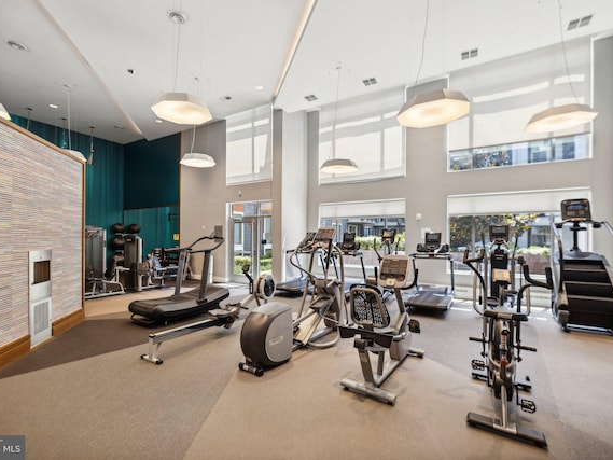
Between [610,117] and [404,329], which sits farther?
[610,117]

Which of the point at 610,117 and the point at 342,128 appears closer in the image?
the point at 610,117

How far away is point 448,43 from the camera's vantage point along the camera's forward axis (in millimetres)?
5842

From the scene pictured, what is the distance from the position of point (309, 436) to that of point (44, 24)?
304 inches

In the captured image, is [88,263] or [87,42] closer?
[87,42]

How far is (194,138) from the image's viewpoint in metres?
10.2

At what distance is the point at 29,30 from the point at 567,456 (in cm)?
928

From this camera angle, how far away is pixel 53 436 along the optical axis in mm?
2026

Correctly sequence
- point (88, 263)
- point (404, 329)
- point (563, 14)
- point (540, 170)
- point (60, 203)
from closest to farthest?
point (404, 329) < point (60, 203) < point (563, 14) < point (540, 170) < point (88, 263)

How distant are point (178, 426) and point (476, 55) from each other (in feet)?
26.3

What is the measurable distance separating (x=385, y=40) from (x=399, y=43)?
12.8 inches

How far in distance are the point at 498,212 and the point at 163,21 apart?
8.07m

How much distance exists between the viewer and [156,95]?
25.9ft

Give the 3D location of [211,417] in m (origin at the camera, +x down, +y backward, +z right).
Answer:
(1.50, -2.31, -0.76)

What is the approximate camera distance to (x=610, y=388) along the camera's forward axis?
2908 millimetres

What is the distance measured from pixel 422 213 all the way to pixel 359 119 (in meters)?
3.41

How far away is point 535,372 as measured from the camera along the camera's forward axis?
323 cm

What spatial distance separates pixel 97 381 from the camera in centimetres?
285

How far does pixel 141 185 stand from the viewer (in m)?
11.5

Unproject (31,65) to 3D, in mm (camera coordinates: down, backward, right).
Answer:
(-3736, -6359, -6237)

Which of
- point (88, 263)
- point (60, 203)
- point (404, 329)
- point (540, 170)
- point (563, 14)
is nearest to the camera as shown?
point (404, 329)

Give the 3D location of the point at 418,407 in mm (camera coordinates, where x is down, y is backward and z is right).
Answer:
(1500, -2506, 939)

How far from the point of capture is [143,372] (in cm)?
309
